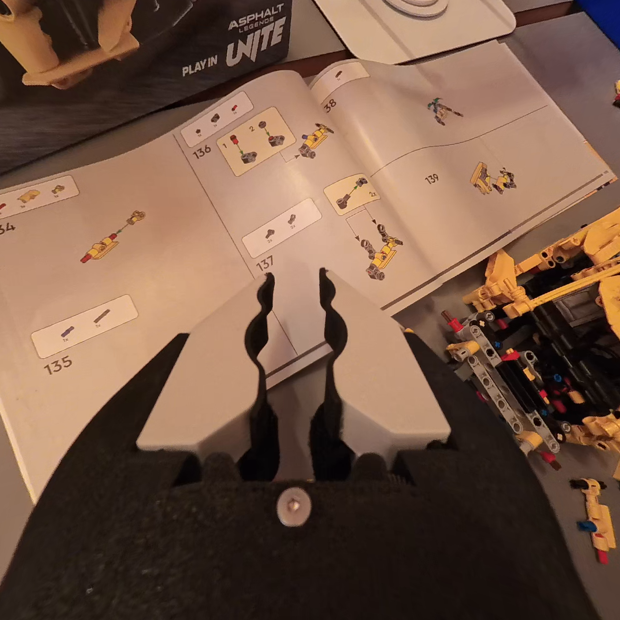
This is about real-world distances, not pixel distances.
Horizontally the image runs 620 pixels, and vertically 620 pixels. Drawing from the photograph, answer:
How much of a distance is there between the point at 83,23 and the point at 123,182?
0.265ft

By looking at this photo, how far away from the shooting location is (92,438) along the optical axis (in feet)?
0.207

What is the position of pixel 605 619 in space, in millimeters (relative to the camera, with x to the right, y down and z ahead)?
(181, 190, 193)

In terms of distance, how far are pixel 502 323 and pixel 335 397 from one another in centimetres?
18.9

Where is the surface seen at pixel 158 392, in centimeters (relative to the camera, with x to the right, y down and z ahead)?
(-3.8, 2.1, 7.4)

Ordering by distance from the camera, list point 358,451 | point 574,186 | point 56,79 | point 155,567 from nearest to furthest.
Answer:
point 155,567 < point 358,451 < point 56,79 < point 574,186

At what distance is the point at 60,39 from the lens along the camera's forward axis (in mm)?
149

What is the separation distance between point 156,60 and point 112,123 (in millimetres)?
52

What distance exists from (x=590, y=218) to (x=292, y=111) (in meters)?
0.290

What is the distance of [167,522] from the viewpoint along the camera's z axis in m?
0.048

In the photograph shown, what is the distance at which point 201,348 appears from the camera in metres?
0.088

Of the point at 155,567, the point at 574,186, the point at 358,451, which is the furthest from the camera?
the point at 574,186

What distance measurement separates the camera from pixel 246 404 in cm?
7.2

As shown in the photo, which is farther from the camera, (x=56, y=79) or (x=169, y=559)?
(x=56, y=79)

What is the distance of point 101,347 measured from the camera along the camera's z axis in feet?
0.558

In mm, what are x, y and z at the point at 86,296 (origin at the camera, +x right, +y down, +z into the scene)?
(-136, -8, 175)

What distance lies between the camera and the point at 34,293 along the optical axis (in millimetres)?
169

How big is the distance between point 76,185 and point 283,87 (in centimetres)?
15.7

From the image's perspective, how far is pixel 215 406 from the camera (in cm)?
7.1

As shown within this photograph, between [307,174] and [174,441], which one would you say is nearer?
[174,441]

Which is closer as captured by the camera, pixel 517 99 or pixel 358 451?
pixel 358 451

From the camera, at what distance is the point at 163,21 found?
17.2 cm

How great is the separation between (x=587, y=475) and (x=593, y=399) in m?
0.075
